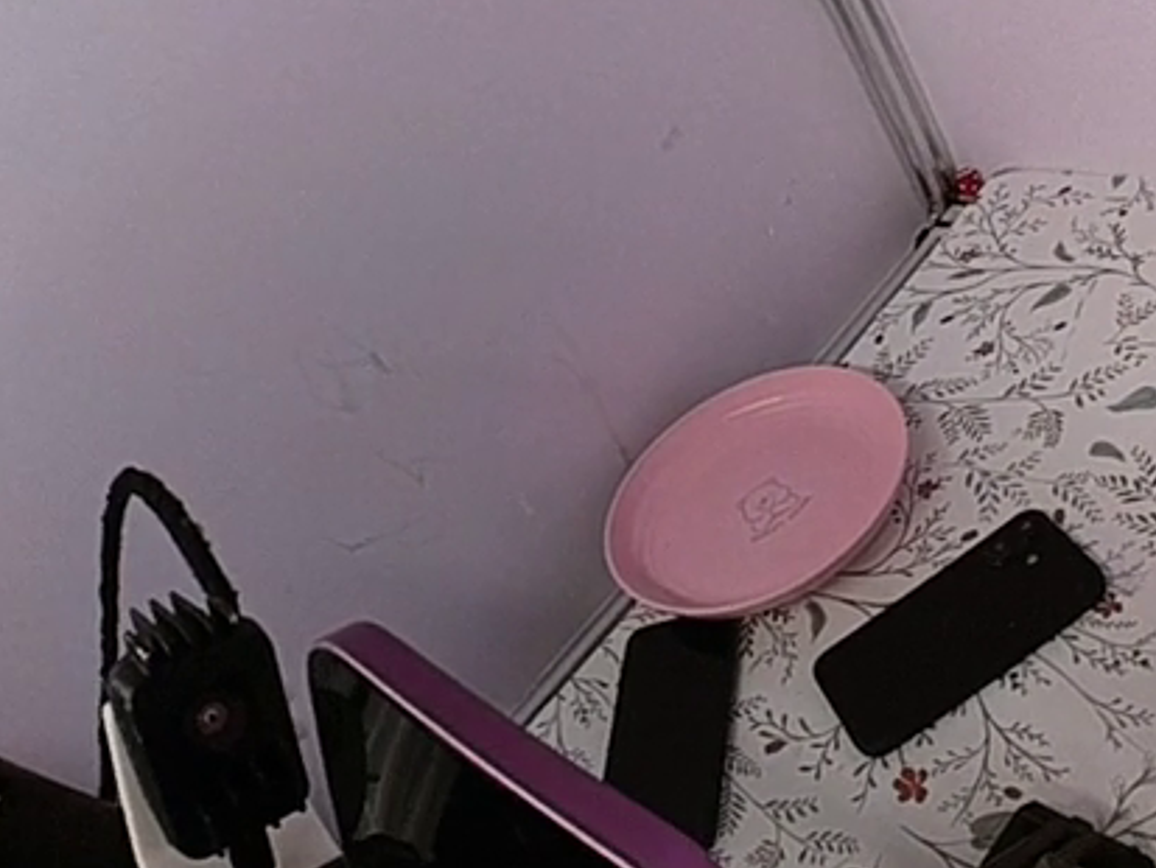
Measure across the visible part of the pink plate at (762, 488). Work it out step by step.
True size ≈ 19.5 cm
Edges: (611, 568), (903, 422)
Size in the image = √((903 - 611)² + (568 - 422)²) = 326 px
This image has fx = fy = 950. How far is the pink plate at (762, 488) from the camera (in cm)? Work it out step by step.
Distance from the camera = focal length × true size / size in the image = 950 × 19.5 / 326 = 56.8 cm
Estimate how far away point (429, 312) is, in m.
0.55
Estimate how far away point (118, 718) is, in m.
0.17
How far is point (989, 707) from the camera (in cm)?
41.5
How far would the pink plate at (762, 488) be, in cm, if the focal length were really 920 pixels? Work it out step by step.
Distance from the camera = focal length × true size / size in the image = 920 × 19.5 / 326 = 55.0 cm
